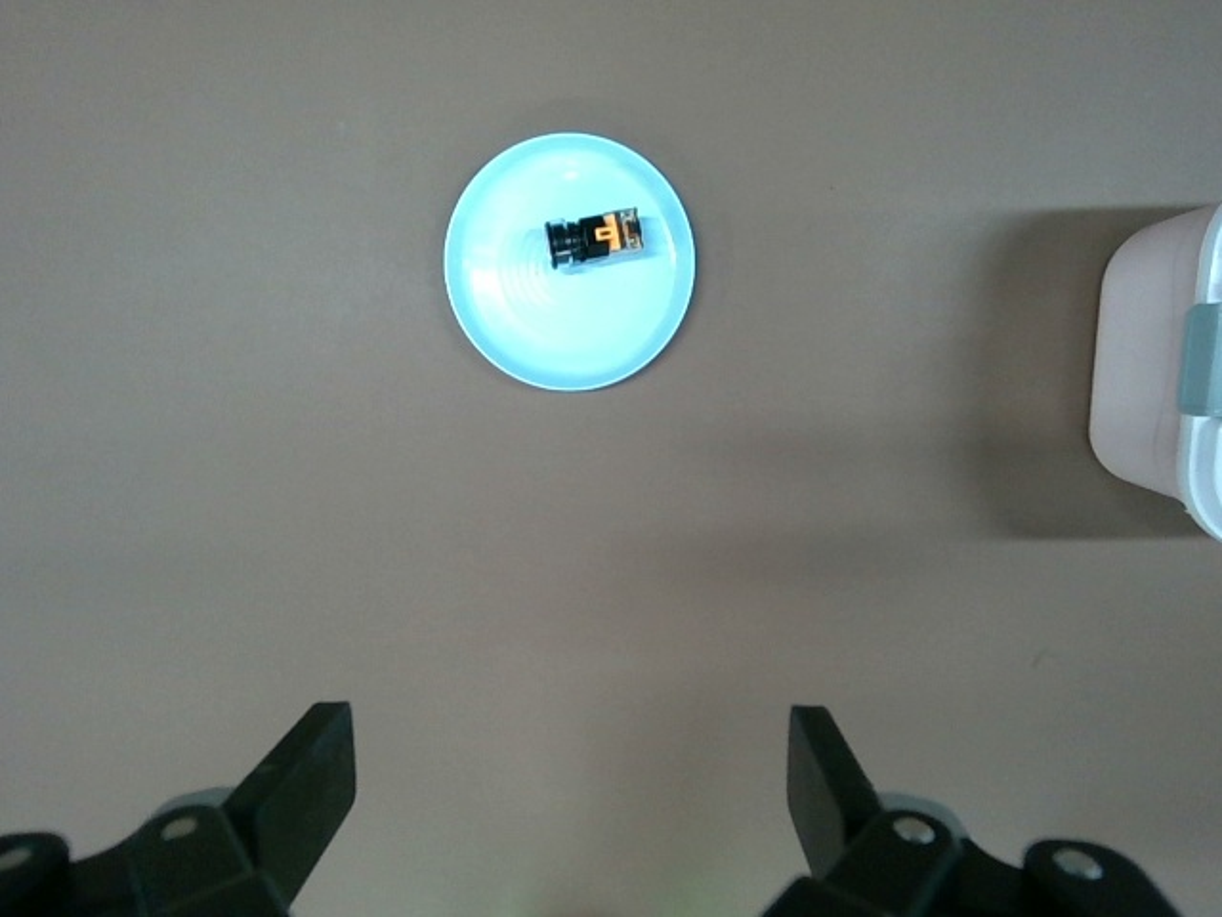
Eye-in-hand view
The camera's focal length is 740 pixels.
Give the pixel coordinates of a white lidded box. 1154,363
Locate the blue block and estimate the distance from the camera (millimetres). I can't see the blue block here.
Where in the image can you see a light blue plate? 516,327
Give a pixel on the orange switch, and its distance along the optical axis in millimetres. 600,235, 524 millimeters
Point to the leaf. There isn't a leaf in this view.
